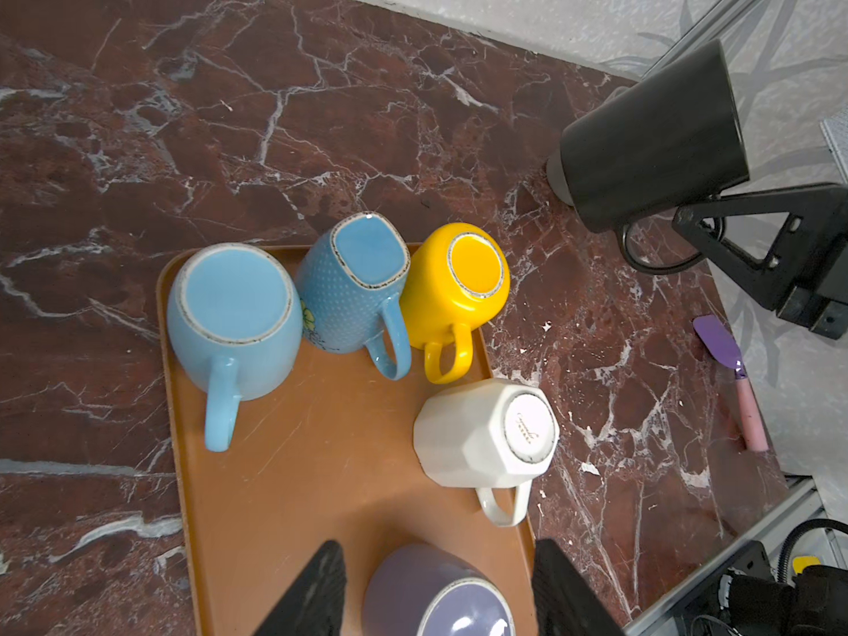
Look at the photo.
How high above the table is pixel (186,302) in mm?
around 107 mm
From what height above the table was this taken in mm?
around 334 mm
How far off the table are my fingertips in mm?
around 240 mm
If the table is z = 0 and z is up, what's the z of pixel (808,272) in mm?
around 248 mm
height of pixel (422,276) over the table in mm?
around 86 mm
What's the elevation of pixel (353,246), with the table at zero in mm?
around 108 mm
